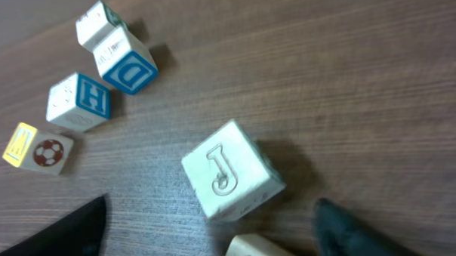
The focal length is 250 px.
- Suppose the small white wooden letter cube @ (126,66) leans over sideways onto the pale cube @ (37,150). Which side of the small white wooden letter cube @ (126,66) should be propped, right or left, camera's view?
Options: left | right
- left
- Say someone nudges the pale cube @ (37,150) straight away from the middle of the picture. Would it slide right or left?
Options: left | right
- left
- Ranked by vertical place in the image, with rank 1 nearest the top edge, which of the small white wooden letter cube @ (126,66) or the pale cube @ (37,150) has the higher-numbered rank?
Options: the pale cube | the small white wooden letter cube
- the pale cube
